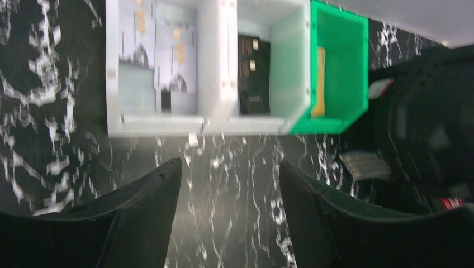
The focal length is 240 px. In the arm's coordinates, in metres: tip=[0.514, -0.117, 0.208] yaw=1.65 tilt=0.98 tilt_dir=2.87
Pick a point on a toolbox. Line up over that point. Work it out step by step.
Toolbox: pixel (330, 124)
Where the gripper would land: (164, 151)
Error right in the picture ≈ 0.254 m
Error up in the picture ≈ 0.041 m
Picture right, in the arm's axes = (cos(yaw), sin(yaw)) = (cos(1.65), sin(1.65)) = (-0.079, 0.997)
Picture up, in the arm's axes = (-sin(yaw), cos(yaw)) = (-0.997, -0.079)
Move = error right × picture right + error up × picture up = 0.254 × (-0.079, 0.997) + 0.041 × (-0.997, -0.079) = (-0.061, 0.250) m
New position = tip + move = (0.514, -0.117) + (-0.061, 0.250) = (0.453, 0.133) m
Distance to move = √((-0.061)² + 0.250²) = 0.257 m
Lined up before the move (within 0.02 m)? 0.257 ≥ 0.02, so no
